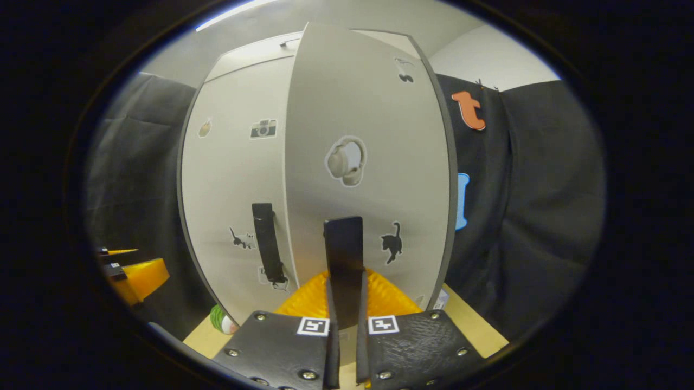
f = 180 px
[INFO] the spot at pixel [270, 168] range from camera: 25.2 centimetres
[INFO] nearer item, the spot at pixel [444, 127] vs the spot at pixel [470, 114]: the spot at pixel [444, 127]
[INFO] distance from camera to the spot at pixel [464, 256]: 79.4 centimetres
